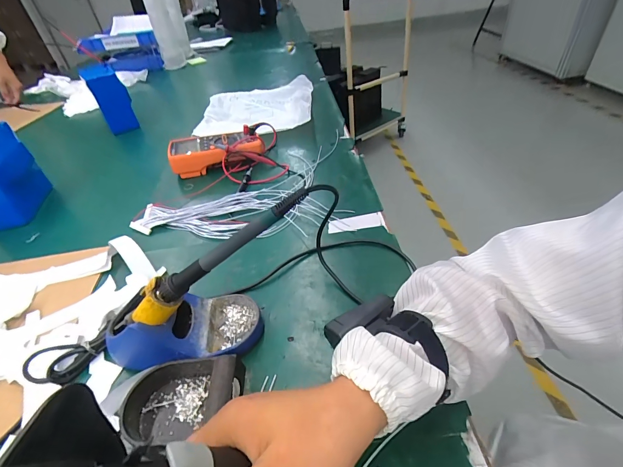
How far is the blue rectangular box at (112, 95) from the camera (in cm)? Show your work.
Edges: (93, 65), (130, 131)
Real size: about 19.9 cm
Size in the image = sqrt((130 - 93)^2 + (131 - 65)^2) = 76 px
Focal length: about 320 px
Distance = focal length * real size / size in the image = 320 * 19.9 / 76 = 83.8 cm
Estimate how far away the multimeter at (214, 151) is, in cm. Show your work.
Edges: (168, 161), (264, 141)
Real size: about 20.2 cm
Size in the image = sqrt((264 - 168)^2 + (161 - 141)^2) = 98 px
Distance = focal length * real size / size in the image = 320 * 20.2 / 98 = 66.0 cm
